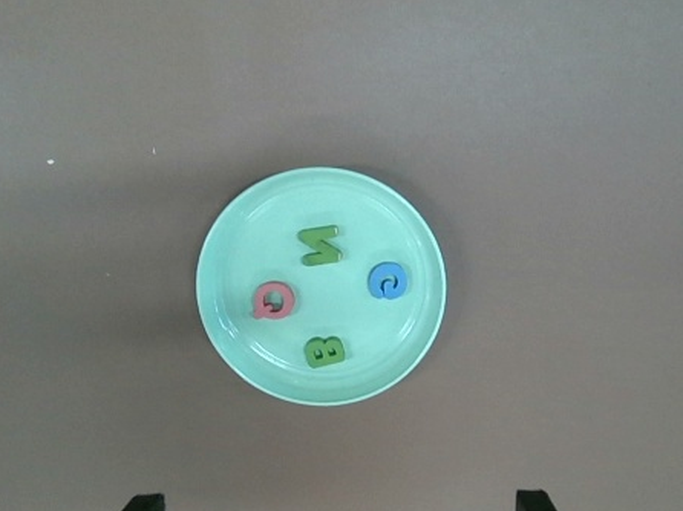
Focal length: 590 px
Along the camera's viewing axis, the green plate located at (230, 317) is 492 millimetres out.
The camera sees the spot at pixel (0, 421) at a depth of 535 millimetres.
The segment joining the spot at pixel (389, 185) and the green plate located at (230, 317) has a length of 169 millimetres.
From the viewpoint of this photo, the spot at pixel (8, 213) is 491 millimetres away.
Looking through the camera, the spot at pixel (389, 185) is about 476 millimetres away.
